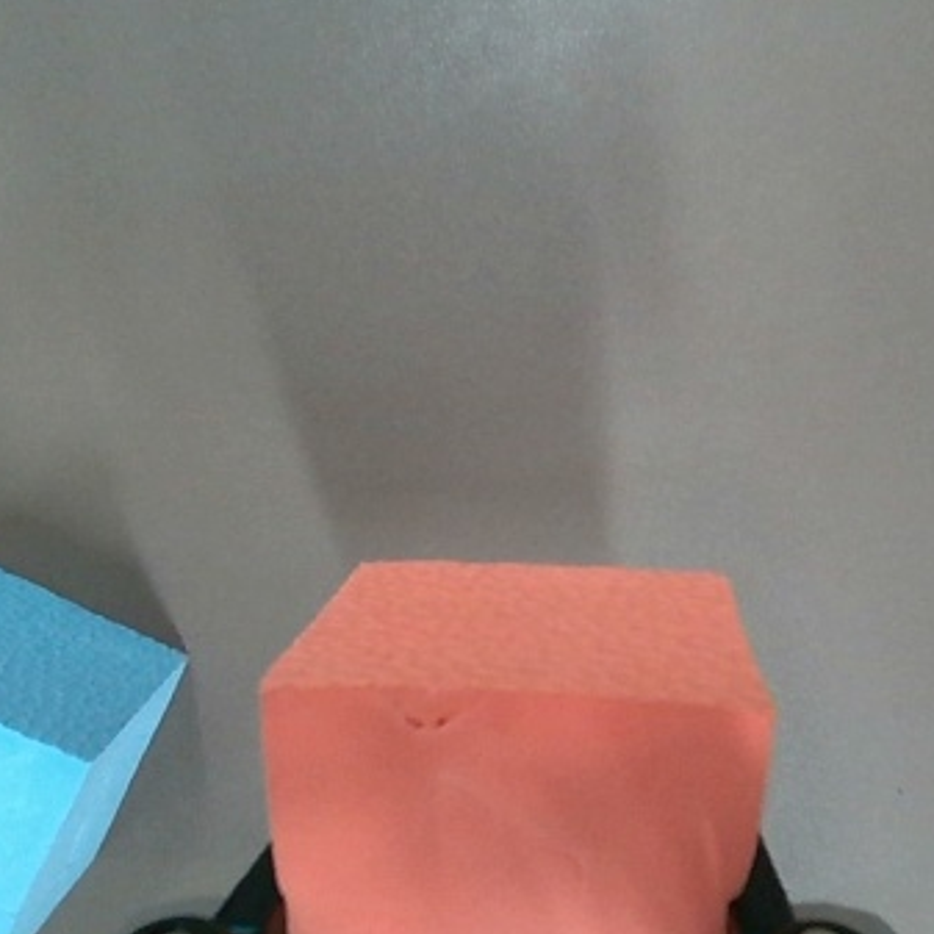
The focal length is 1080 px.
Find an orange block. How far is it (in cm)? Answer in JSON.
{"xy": [516, 752], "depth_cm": 12.2}
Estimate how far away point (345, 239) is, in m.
0.245
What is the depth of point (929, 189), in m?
0.248
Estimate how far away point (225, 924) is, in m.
0.122
